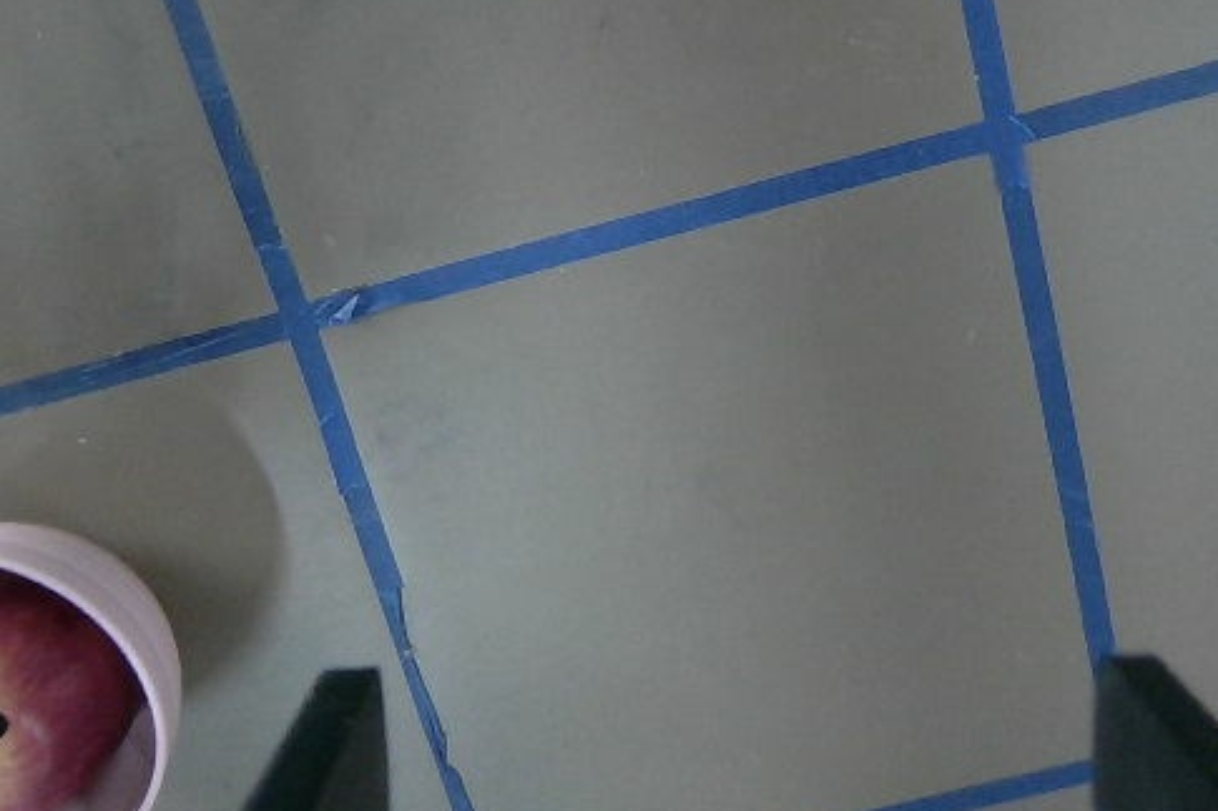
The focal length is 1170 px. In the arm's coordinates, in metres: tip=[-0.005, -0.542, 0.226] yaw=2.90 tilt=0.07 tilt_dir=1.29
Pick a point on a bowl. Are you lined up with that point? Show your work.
Bowl: pixel (91, 603)
Where the gripper would land: (689, 327)
Offset right in the image ≈ -0.182 m
Offset up in the image ≈ -0.072 m
Image right, in the arm's axes = (cos(yaw), sin(yaw)) = (cos(2.90), sin(2.90)) = (-0.971, 0.239)
Image up, in the arm's axes = (-sin(yaw), cos(yaw)) = (-0.239, -0.971)
Move = offset right × image right + offset up × image up = -0.182 × (-0.971, 0.239) + (-0.072) × (-0.239, -0.971) = (0.194, 0.026) m
Goal = tip + move = (-0.005, -0.542) + (0.194, 0.026) = (0.189, -0.516) m
Distance to move = √(0.194² + 0.026²) = 0.196 m
Lined up (within 0.02 m)? 0.196 ≥ 0.02, so no
